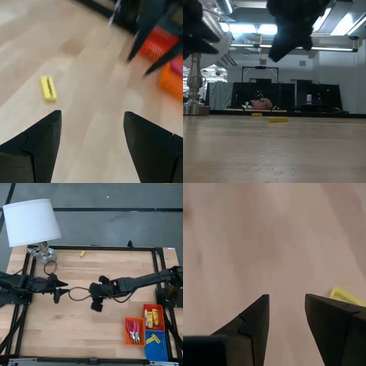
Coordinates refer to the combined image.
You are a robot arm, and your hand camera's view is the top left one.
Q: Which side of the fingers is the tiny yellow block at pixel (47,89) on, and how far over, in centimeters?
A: 6 cm left
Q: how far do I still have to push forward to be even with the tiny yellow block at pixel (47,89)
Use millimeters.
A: 206 mm
